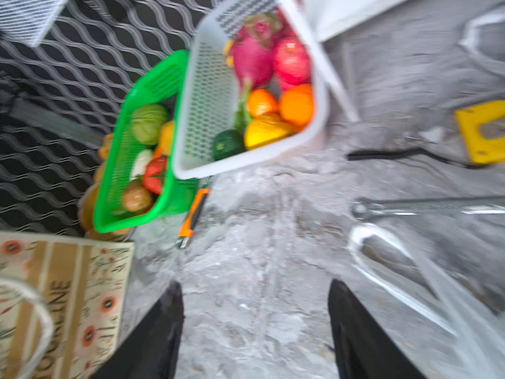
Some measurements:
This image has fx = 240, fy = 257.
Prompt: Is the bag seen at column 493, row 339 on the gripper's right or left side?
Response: That's right.

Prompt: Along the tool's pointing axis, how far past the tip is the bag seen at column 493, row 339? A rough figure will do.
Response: Still 4 cm.

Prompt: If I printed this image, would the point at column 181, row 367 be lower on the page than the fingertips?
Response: Yes.

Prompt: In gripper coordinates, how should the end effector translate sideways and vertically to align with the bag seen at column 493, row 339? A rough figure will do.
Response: Move the gripper 18 cm right and 10 cm down.

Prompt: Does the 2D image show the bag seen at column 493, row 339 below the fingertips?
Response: Yes.

